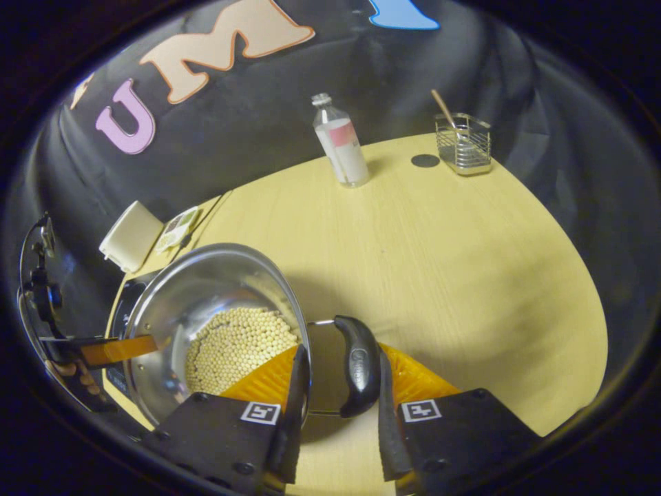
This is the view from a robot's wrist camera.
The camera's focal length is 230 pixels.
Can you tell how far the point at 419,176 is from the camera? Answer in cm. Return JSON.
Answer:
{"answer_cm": 33.7}
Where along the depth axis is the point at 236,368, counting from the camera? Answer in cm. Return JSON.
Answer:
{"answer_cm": 18.4}
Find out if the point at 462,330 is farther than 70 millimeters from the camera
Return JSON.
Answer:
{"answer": true}
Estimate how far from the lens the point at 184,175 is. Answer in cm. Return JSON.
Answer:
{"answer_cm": 52.9}
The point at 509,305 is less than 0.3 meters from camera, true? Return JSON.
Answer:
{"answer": true}
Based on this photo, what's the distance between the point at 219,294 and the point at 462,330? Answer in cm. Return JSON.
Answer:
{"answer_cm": 27.0}
